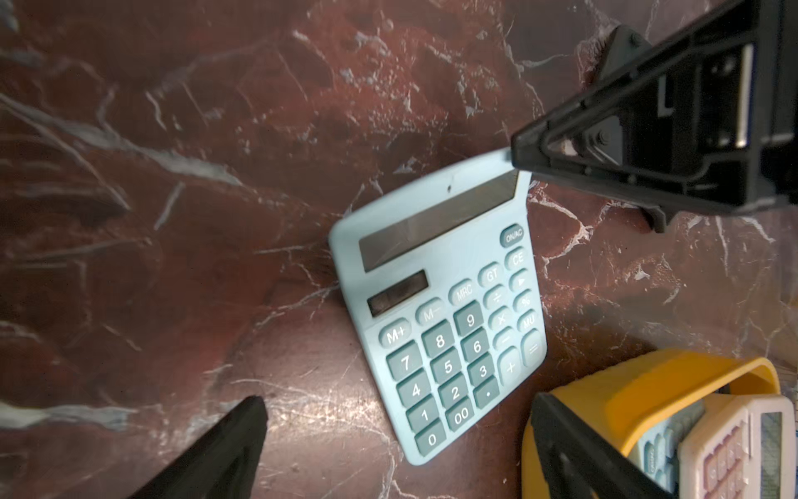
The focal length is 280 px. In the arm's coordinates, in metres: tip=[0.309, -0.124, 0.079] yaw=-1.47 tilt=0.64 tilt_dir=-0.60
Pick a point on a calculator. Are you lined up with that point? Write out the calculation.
Calculator: at (433, 260)
Spot straight below the gripper: (347, 347)
Offset right in the image ~ 0.037 m
Offset up in the image ~ 0.045 m
Image right, in the arm's axes = (cos(yaw), sin(yaw)) = (cos(-1.47), sin(-1.47)) = (0.101, -0.995)
Image up, in the arm's axes = (-sin(yaw), cos(yaw)) = (0.995, 0.101)
Move = offset right * image right + offset up * image up = 0.037 * (0.101, -0.995) + 0.045 * (0.995, 0.101) = (0.049, -0.032) m
Target = tip + move = (0.309, -0.124) + (0.049, -0.032) = (0.358, -0.156) m
Length of the move = sqrt(0.049**2 + (-0.032)**2) = 0.059 m
Lined up (within 0.02 m)? 0.059 >= 0.02, so no
